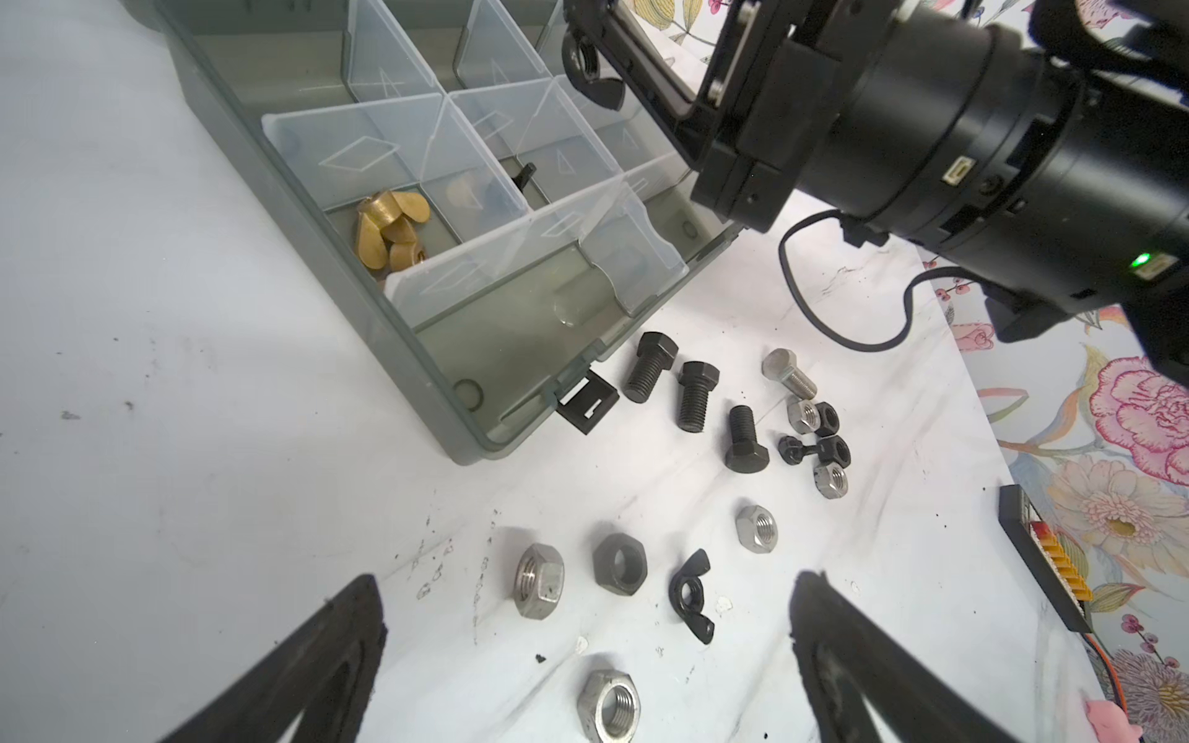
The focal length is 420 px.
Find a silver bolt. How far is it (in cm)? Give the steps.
Pixel: (778, 367)
Edge pixels: (767, 356), (817, 389)
Apparent span = √((817 − 767)² + (389 − 356)²) = 60 px
Actual span ≈ 5.1 cm
Distance from the camera = focal length × actual span ÷ apparent span = 420 × 5.1 ÷ 60 = 35.7 cm
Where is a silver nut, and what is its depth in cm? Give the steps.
Pixel: (609, 700)
Edge pixels: (577, 706), (640, 706)
Apparent span = 640 − 577 = 63 px
Actual span ≈ 2.7 cm
Distance from the camera = focal length × actual span ÷ apparent span = 420 × 2.7 ÷ 63 = 18.0 cm
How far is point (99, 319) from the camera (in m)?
0.14
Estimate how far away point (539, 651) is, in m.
0.18
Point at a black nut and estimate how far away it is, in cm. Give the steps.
Pixel: (621, 579)
Edge pixels: (595, 549), (645, 578)
Apparent span = √((645 − 595)² + (578 − 549)²) = 58 px
Actual span ≈ 2.7 cm
Distance from the camera = focal length × actual span ÷ apparent span = 420 × 2.7 ÷ 58 = 19.6 cm
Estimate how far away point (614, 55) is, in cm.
16.1
